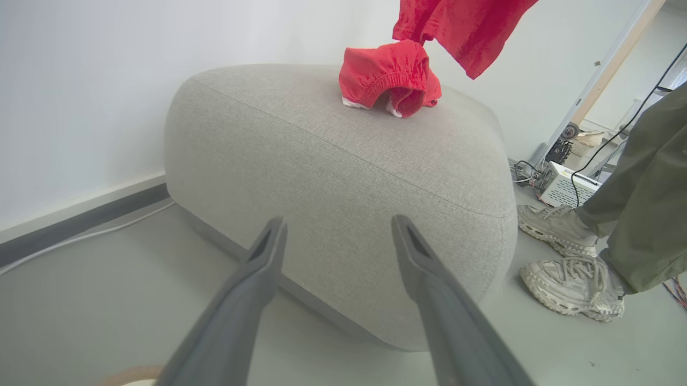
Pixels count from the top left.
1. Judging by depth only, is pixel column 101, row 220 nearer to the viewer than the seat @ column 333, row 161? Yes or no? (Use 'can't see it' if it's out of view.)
no
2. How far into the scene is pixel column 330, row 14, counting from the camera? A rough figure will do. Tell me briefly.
Close to 0.83 metres.
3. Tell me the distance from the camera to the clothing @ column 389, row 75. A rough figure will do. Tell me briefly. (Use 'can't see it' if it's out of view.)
Depth: 0.32 metres.
